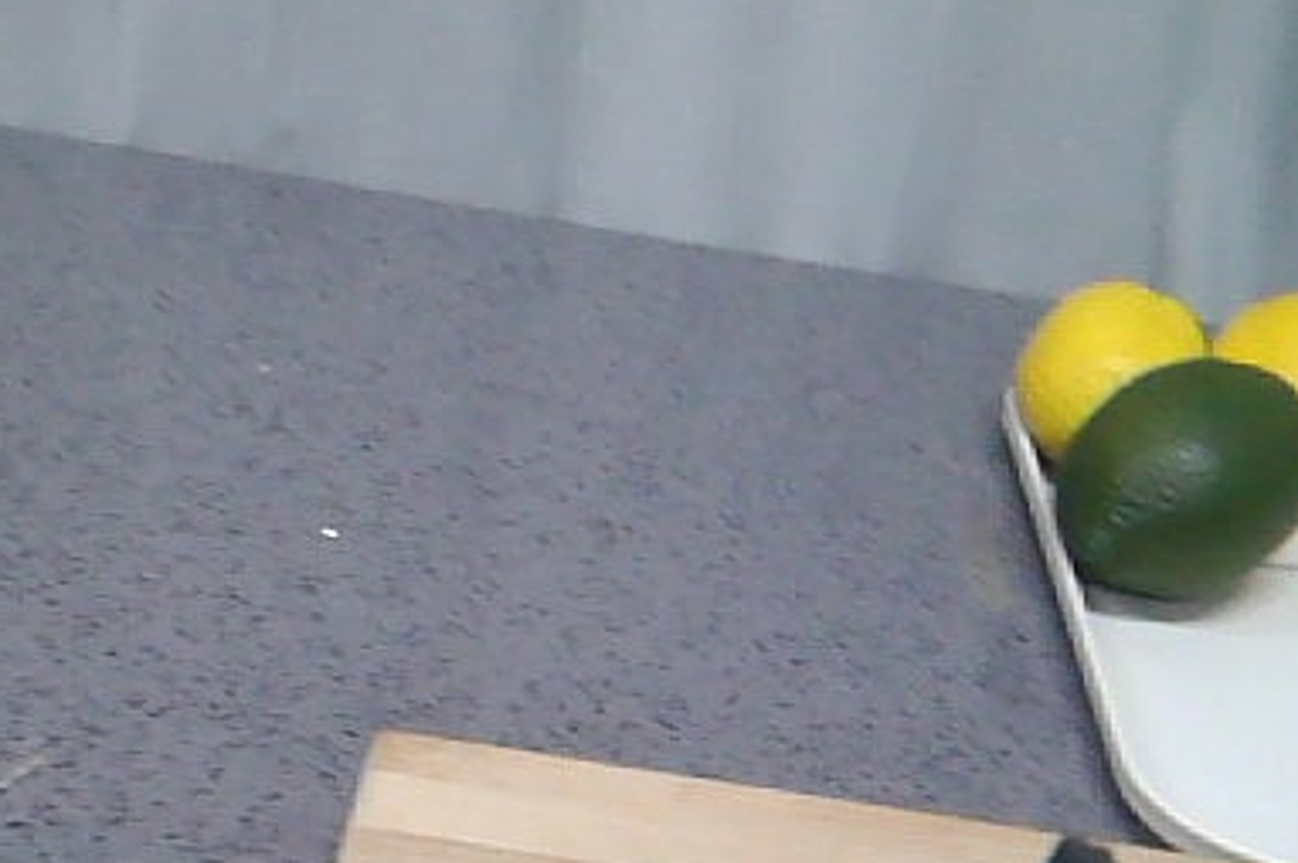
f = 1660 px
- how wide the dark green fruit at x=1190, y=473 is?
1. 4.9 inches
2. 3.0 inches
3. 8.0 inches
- 2
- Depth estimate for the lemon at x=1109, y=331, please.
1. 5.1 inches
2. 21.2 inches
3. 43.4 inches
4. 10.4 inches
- 2
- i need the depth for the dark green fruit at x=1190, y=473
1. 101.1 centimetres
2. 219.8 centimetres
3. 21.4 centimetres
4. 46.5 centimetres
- 4
